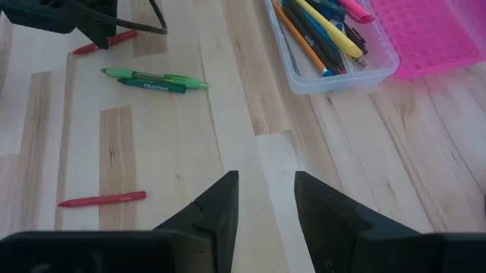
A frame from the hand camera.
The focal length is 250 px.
gripper advance to level with the red pencil @ 102,200: 0.12m
move to the red pen @ 129,34 in tool frame: 0.17m left, 0.07m up, 0.28m forward
jaw alignment to the red pencil @ 102,200: 0.16m left, 0.09m down
